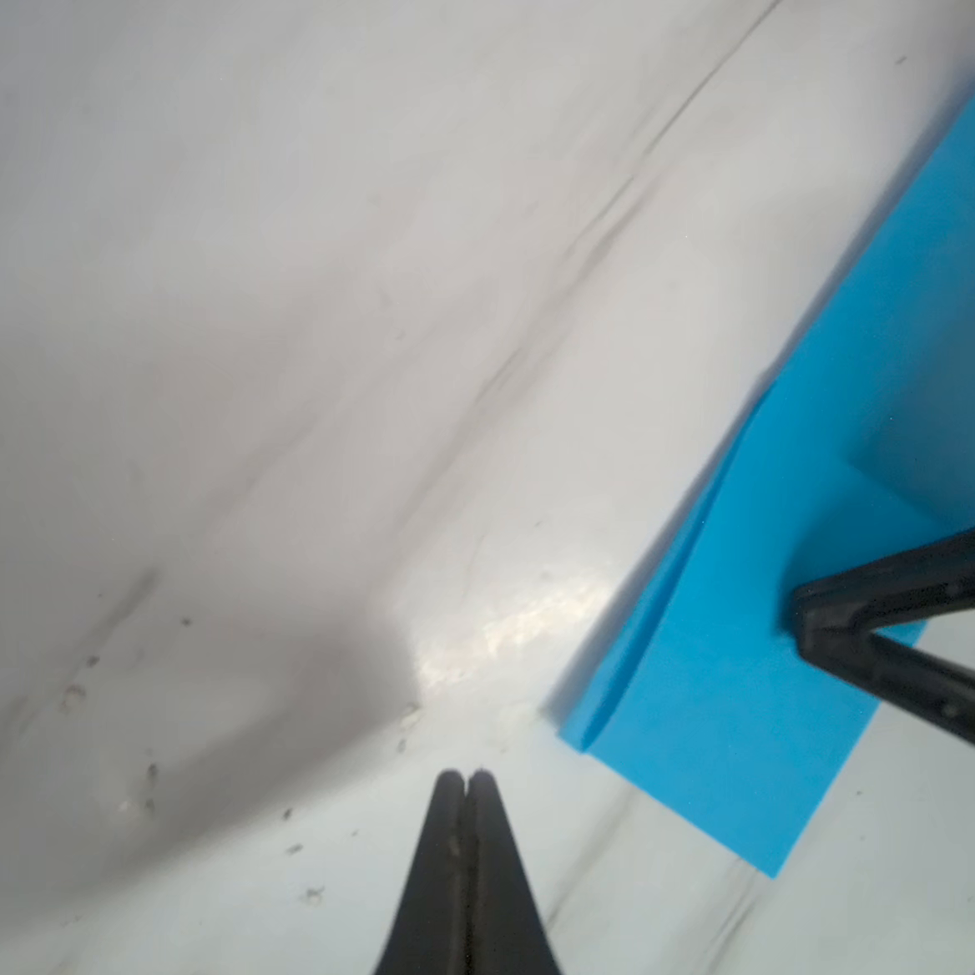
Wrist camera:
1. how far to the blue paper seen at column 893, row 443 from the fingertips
My estimate: 14.4 cm.
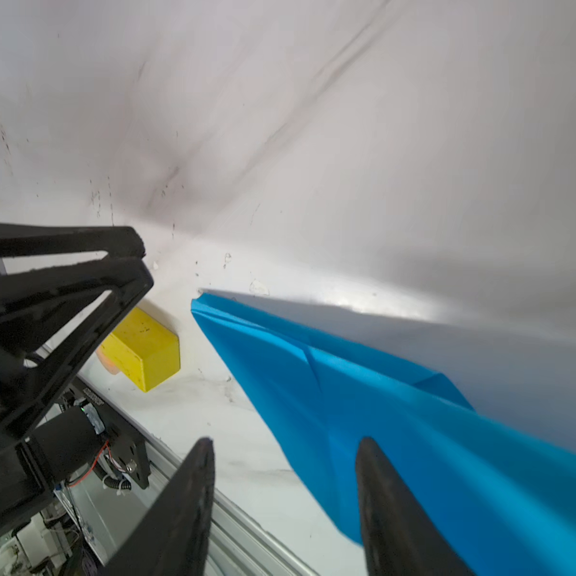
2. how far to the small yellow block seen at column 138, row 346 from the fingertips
My estimate: 15.7 cm.
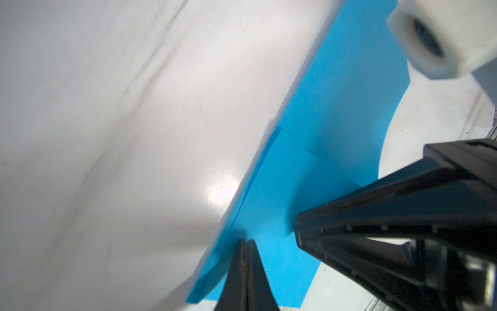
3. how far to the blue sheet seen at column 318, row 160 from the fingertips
My estimate: 7.0 cm.
